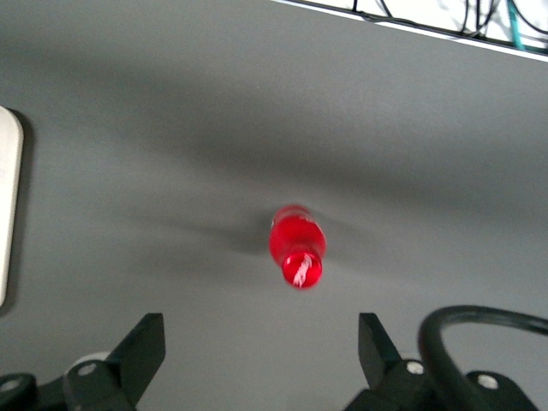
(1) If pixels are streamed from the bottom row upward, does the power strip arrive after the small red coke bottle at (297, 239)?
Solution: yes
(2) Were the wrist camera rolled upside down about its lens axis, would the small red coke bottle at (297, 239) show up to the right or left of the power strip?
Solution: left
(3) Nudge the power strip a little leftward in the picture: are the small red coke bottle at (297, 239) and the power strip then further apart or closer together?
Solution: further apart
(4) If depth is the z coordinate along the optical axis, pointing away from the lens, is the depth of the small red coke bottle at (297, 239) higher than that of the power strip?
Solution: no
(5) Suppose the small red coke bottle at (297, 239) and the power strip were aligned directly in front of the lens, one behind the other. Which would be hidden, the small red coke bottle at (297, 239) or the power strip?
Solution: the power strip
